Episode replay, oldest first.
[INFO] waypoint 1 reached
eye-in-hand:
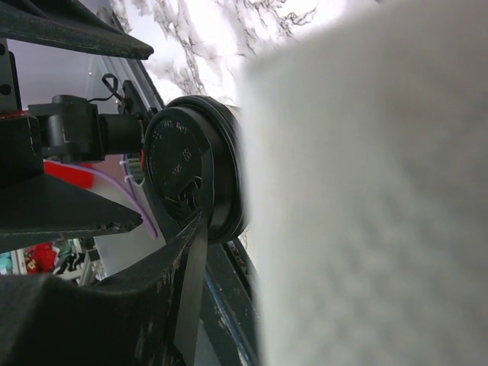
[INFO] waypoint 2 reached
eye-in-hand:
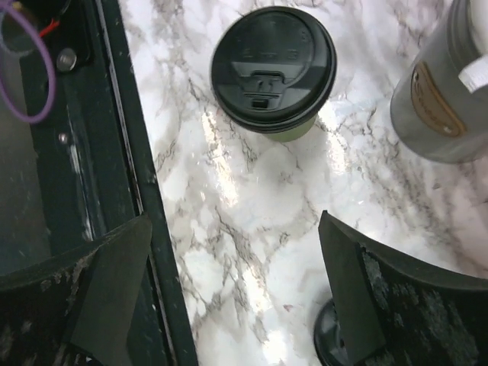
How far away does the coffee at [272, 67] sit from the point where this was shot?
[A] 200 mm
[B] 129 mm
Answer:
A
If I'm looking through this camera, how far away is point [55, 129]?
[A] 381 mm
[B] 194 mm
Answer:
A
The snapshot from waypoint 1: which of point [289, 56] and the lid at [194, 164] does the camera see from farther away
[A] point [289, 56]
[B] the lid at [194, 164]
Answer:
A
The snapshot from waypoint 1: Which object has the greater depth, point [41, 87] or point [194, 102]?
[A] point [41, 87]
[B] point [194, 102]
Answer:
A
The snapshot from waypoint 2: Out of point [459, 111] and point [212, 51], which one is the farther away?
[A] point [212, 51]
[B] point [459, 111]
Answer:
A
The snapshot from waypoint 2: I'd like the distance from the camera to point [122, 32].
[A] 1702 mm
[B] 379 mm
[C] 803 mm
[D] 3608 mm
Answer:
B
